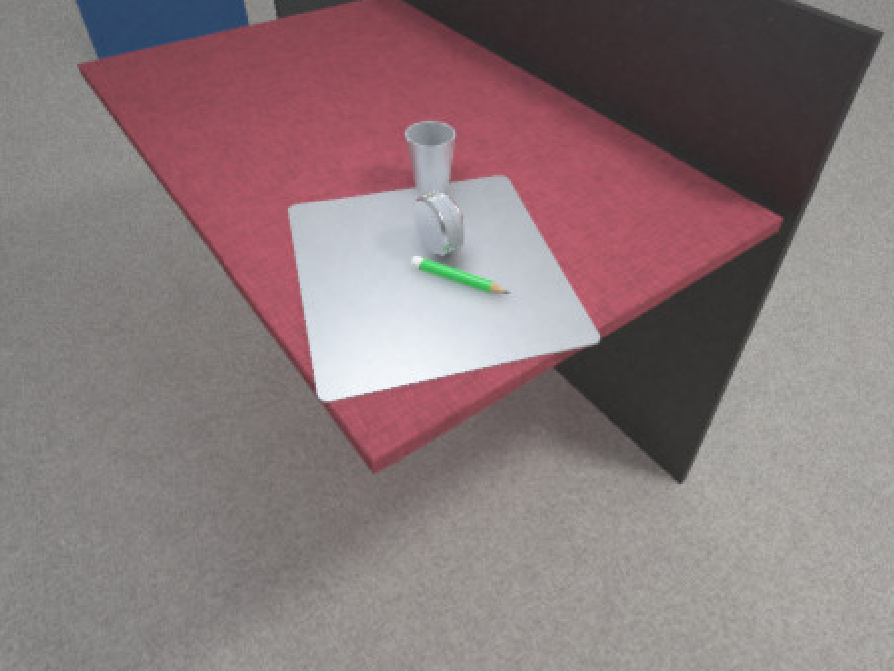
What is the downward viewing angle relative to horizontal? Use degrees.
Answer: 47
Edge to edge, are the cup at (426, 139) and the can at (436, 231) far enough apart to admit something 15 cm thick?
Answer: no
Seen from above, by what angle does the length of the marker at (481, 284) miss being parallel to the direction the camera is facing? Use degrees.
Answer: 62
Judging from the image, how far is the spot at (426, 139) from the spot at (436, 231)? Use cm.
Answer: 21
